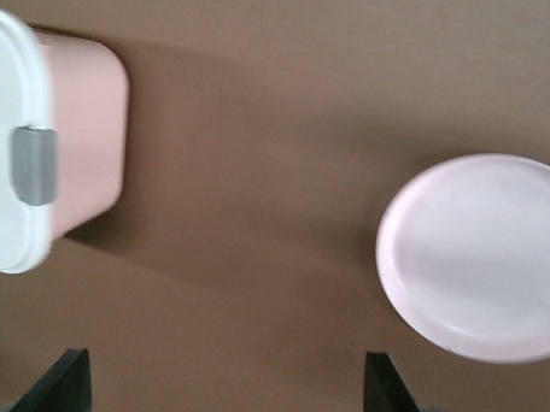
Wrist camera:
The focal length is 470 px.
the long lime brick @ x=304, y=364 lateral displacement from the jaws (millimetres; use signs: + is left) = Not visible
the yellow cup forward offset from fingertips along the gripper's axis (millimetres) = No yellow cup in this image
